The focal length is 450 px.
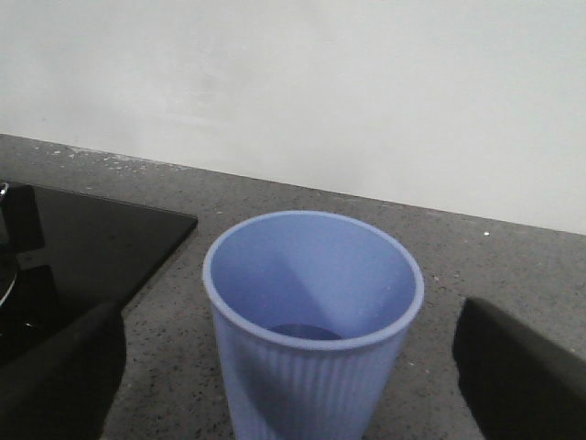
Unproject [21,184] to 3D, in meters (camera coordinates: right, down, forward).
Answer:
(-0.170, -0.016, 0.288)

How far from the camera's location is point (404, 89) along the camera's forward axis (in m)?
0.381

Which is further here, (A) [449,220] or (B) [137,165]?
(B) [137,165]

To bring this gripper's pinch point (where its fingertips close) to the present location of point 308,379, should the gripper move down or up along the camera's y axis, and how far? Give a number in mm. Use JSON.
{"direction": "down", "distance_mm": 25}

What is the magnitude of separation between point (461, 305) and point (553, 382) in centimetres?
3.2

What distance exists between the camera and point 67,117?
48.6 centimetres

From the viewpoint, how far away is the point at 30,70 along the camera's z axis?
469 mm

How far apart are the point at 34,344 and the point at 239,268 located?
0.149 metres

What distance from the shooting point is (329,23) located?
372 mm

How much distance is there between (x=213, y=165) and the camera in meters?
0.467

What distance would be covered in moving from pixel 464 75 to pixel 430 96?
0.097 ft

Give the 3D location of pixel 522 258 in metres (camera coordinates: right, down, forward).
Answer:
(0.194, 0.041, 0.380)

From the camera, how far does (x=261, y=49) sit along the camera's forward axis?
39.6 cm

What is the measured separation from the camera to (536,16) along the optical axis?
334 millimetres

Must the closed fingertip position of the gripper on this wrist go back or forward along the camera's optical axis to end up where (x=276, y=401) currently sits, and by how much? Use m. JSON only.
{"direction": "forward", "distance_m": 0.045}

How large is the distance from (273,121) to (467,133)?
17.2 cm

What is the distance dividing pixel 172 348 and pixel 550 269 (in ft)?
0.994

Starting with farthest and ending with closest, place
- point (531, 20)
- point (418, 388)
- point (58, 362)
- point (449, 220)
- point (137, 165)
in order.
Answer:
1. point (137, 165)
2. point (449, 220)
3. point (531, 20)
4. point (418, 388)
5. point (58, 362)

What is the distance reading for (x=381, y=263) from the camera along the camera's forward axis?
0.650 ft

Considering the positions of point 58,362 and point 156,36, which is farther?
point 156,36

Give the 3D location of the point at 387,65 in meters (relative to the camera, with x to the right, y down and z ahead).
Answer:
(0.081, -0.119, 0.376)

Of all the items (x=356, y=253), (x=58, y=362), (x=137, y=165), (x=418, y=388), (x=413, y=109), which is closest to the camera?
(x=58, y=362)

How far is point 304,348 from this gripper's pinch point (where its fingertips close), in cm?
3.0

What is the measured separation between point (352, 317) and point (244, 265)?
0.187 ft

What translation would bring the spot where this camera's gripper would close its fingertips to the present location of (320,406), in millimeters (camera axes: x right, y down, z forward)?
(8, 38, 44)

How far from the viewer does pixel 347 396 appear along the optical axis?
16.1cm

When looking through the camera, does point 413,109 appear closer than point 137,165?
Yes
